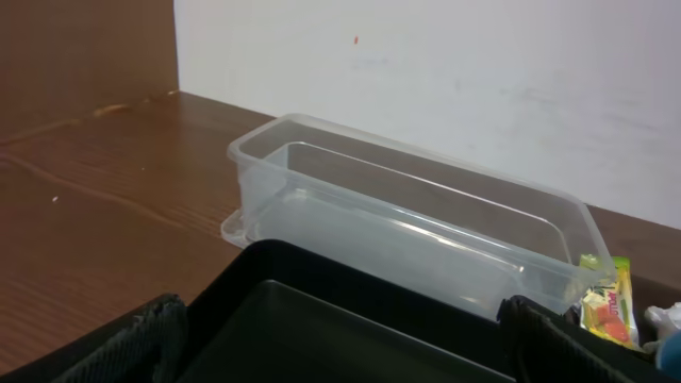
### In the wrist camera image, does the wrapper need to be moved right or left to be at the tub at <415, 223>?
Left

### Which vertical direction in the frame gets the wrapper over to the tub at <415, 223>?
Up

